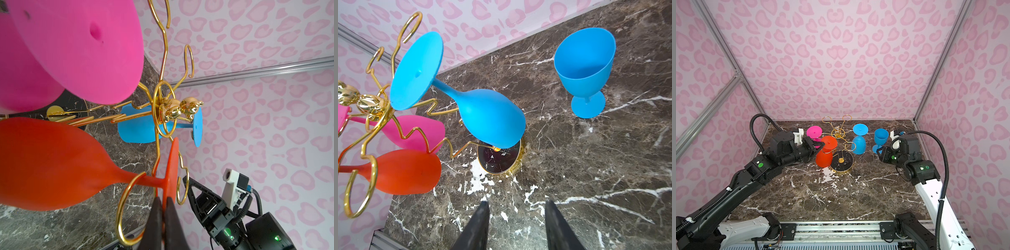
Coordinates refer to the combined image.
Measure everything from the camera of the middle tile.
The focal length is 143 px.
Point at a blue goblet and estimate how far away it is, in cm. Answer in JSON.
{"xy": [585, 63], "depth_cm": 27.2}
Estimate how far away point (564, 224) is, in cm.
7.2
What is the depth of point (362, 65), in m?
0.638
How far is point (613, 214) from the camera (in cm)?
27.1
